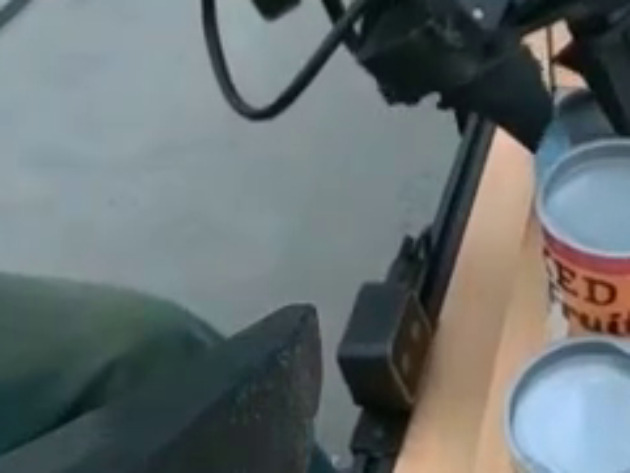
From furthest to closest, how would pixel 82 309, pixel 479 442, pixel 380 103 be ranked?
pixel 380 103, pixel 82 309, pixel 479 442

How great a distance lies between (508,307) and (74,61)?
6.885 feet

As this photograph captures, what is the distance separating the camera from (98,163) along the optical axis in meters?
2.017

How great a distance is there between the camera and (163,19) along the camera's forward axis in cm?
242.3

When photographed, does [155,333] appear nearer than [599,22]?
No

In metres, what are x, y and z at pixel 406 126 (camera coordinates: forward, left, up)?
(1.859, -0.201, 0.240)

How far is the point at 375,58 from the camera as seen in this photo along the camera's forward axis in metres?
0.362

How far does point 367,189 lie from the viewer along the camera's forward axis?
1753mm

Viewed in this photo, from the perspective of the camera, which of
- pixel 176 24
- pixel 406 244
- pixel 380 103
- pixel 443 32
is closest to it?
pixel 443 32

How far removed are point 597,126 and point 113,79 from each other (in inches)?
78.00

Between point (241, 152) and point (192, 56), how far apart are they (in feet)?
1.485

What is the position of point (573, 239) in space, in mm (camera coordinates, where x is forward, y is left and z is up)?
(308, -96, -1)

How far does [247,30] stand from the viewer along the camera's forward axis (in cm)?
228.8

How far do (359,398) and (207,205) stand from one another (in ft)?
4.766

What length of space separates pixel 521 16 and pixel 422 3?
0.054 meters

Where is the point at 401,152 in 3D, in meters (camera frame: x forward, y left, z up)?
(1.807, -0.185, 0.177)

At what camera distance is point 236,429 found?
84 mm

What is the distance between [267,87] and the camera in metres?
2.080

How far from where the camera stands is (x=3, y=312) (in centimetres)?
84.6

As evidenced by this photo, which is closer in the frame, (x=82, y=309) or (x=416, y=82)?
(x=416, y=82)

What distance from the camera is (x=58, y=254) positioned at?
1.833 m

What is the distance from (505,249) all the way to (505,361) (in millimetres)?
76

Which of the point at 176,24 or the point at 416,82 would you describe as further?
the point at 176,24
